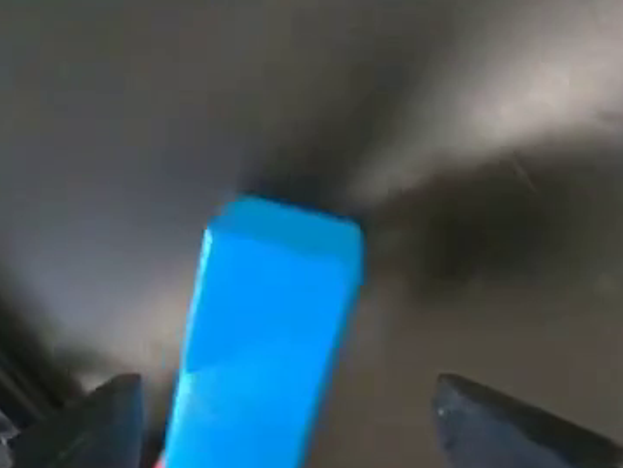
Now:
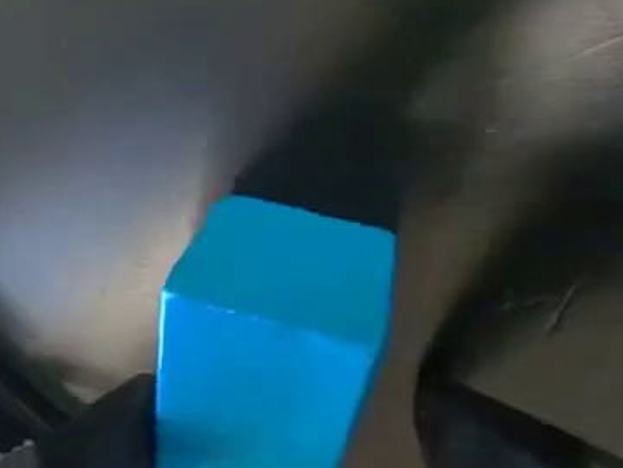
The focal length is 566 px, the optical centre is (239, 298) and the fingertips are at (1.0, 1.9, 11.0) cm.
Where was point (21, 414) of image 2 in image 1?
[30, 402]
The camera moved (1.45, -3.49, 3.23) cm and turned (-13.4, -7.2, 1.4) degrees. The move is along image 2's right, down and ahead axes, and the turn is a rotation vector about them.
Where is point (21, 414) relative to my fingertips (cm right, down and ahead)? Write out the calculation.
Same point in image 1: (30, 402)
Lens distortion: small
With the camera's turn undone = (30, 402) rotated by (13.4, 7.2, -1.4) degrees = (111, 271)
Disparity in y = 271 - 414 = -143 px
Pixels from centre = 271 - 298 = -27 px
Depth = (focal length * move down - pixels from centre * move ahead) / disparity = (566 * (-3.49) - (-27) * 3.23) / (-143) = (-1975.34 - (-87.21)) / (-143) = -1888.13 / (-143) = 13.2 cm
Right of the camera = (x - centre x) * depth / focal length = (21 - 239) * 13.2 / 566 = -5.1 cm
Down from the camera = (y - centre y) * depth / focal length = (414 - 298) * 13.2 / 566 = 2.7 cm
Offset = (right, down, depth) - fingertips = (-5.1, 2.7, 13.2) - (1.0, 1.9, 11.0) = (-6.1, 0.8, 2.2) cm
Between the fingers? no
